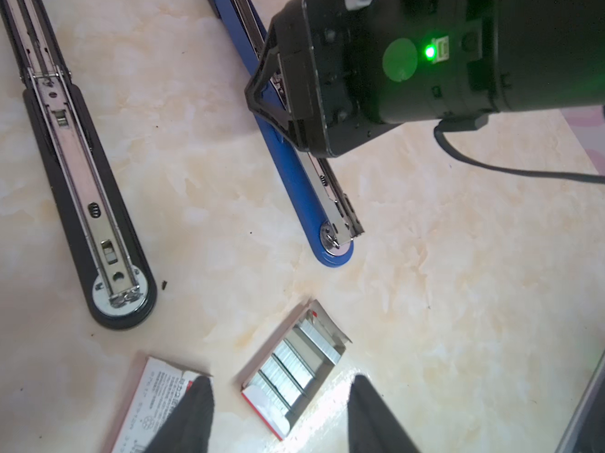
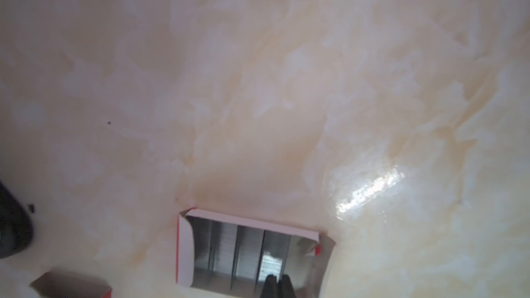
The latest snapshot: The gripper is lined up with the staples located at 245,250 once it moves 15 millimetres left and 4 millimetres up.
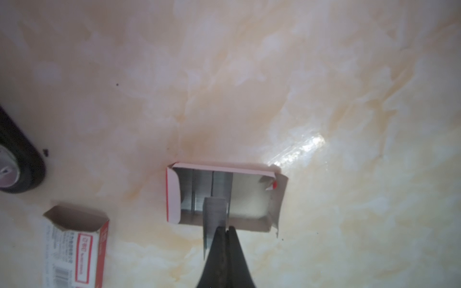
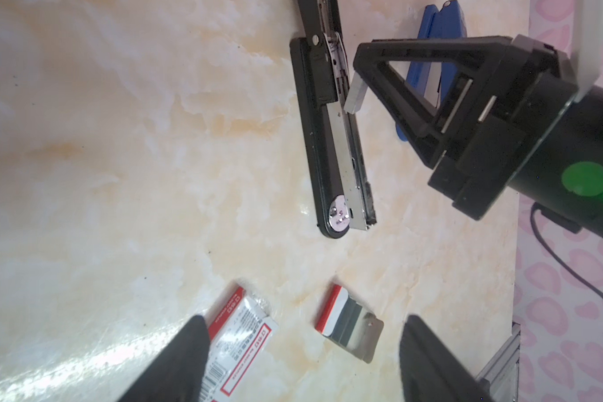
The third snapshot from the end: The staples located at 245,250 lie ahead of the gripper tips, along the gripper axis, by 17 millimetres.
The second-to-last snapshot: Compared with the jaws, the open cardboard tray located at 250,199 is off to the right.
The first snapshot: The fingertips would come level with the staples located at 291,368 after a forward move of 83 millimetres.
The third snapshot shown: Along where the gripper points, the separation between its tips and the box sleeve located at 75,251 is 9 millimetres.
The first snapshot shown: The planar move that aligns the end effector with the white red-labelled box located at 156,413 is 65 millimetres left and 74 millimetres down.
